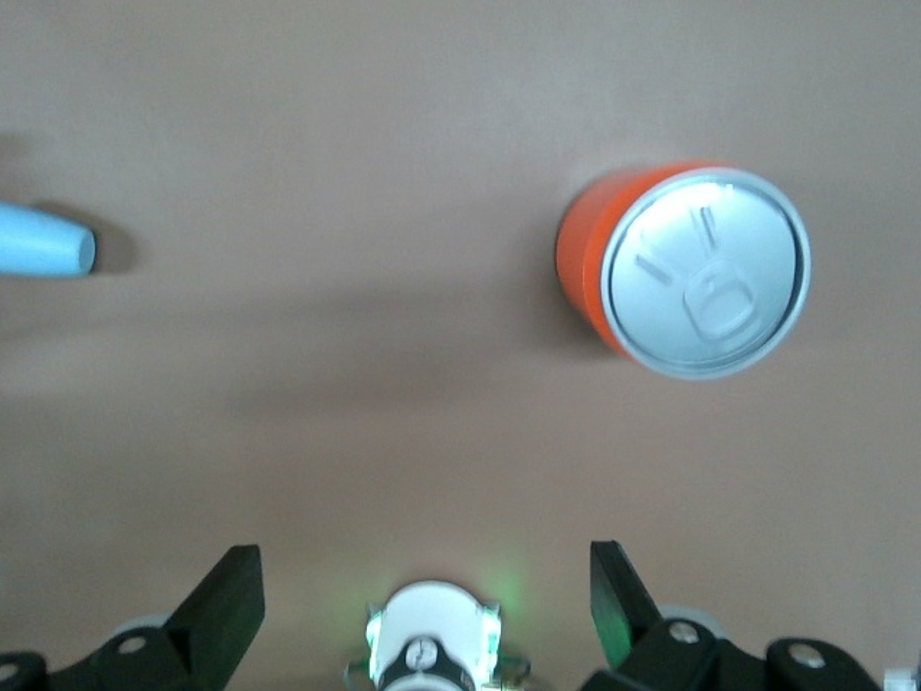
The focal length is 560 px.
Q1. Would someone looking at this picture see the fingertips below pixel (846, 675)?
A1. No.

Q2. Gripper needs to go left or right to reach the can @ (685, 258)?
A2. Right.

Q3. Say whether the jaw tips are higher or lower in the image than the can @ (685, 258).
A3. Lower.

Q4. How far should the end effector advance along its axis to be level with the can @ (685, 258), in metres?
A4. Roughly 0.282 m.

